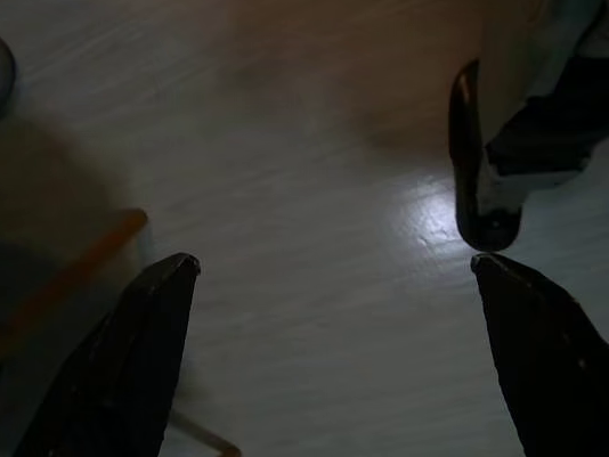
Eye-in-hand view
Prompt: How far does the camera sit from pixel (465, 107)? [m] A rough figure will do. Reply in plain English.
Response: 0.44 meters or so.

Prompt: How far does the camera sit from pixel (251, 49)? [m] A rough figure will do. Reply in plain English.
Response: 0.48 meters or so.

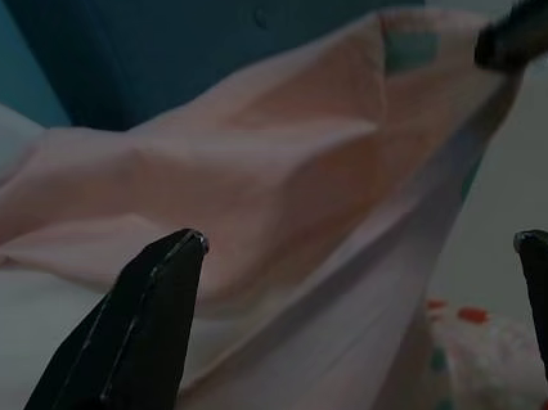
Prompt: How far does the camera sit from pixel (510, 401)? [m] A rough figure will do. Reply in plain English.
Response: 0.29 meters or so.

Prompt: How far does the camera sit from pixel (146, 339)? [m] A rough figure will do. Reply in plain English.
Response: 0.08 meters or so.

